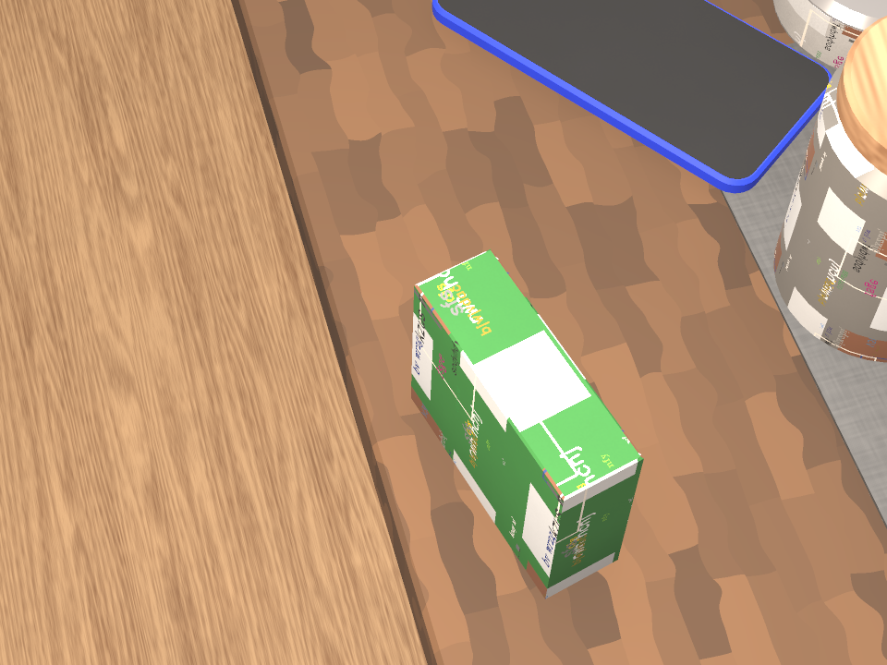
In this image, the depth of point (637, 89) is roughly 28.9 inches.
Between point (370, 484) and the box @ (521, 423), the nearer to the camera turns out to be the box @ (521, 423).
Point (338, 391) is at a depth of 58.1 inches.
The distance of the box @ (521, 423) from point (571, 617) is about 3.4 inches.
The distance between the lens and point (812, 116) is 29.0 inches.
